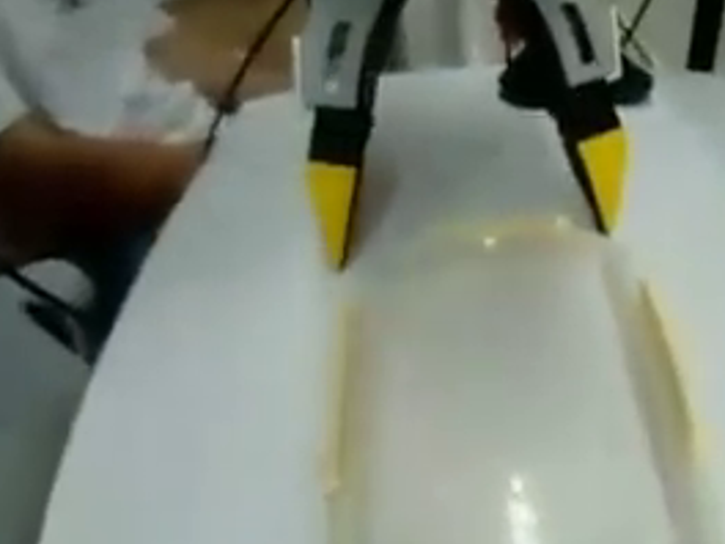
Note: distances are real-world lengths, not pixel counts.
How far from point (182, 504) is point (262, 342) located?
7.2cm

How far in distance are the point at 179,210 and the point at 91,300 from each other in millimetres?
265

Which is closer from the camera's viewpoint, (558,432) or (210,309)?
(558,432)

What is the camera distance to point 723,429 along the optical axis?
156mm

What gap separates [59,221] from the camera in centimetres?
55.1

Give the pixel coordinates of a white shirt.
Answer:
(15,67)

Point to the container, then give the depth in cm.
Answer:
(509, 493), 15.5 cm

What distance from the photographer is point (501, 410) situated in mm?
179

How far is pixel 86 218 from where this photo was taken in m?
0.558

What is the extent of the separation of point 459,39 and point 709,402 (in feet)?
6.199

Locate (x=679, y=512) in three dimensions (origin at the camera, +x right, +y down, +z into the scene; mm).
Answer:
(90, 66, 137)

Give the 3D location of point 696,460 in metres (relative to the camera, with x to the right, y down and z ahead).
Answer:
(0.101, 0.054, 0.149)

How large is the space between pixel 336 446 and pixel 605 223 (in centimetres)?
14.7

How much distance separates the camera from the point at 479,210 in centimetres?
27.1

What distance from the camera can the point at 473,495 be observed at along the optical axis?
0.515ft

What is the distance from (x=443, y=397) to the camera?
188 millimetres

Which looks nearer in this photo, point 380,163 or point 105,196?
point 380,163

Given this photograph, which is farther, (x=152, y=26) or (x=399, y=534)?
(x=152, y=26)

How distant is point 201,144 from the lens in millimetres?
626
